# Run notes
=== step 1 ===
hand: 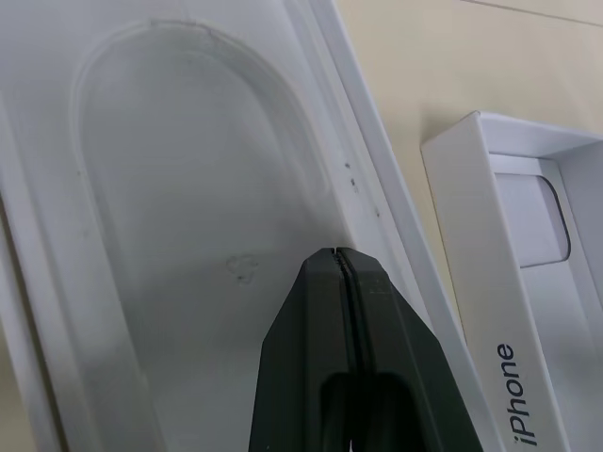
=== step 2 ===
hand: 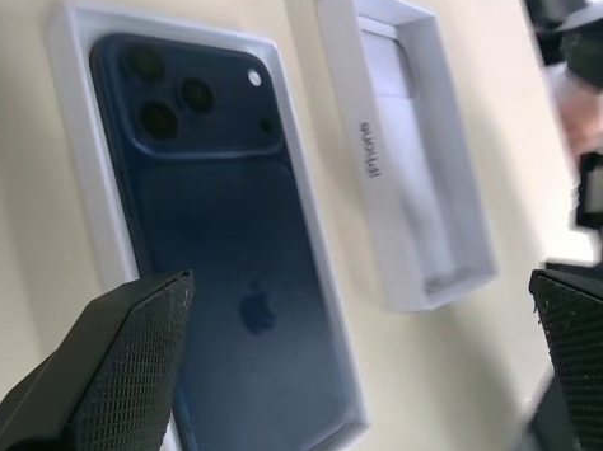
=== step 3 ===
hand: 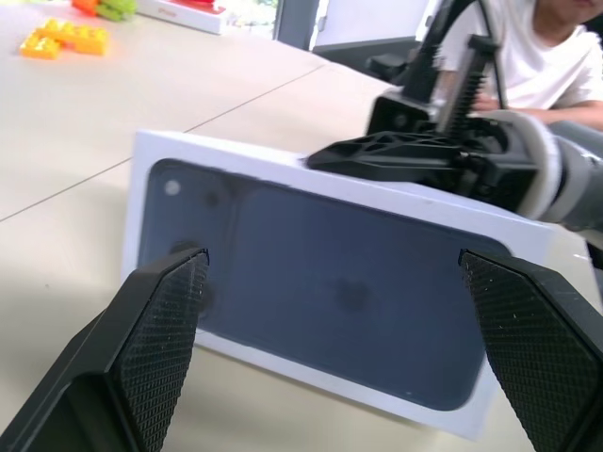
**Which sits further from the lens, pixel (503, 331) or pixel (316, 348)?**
It would be pixel (316, 348).

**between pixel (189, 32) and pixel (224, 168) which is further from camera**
Pixel (189, 32).

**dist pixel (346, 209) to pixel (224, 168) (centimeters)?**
Around 5.1 centimetres, point to point.

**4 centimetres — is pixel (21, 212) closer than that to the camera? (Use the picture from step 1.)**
no

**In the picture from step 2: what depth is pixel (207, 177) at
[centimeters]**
Maybe 18.0 centimetres.

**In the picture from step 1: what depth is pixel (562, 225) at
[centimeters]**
The depth is 18.8 centimetres.

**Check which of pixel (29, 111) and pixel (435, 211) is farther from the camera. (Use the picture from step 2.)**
Pixel (435, 211) is the more distant one.

